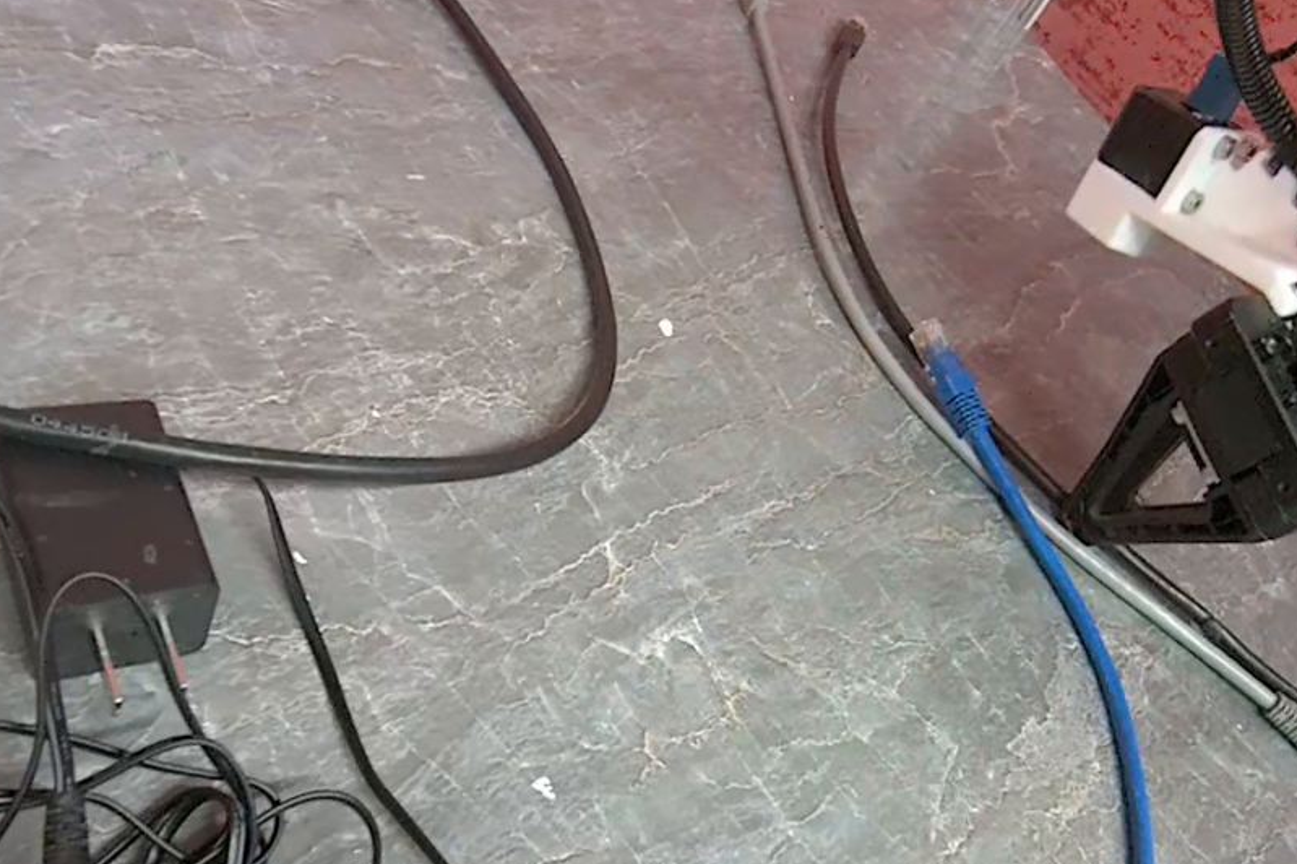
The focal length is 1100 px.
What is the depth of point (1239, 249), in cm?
37.6
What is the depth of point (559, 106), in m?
0.441
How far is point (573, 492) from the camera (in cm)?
32.5
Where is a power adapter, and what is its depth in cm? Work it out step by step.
Location: (103, 512)
Endpoints: (35, 564), (193, 513)
Size in the image = √((193 − 35)² + (564 − 513)²) = 166 px
True size ≈ 3.2 cm
Depth = focal length × true size / size in the image = 1100 × 3.2 / 166 = 21.2 cm
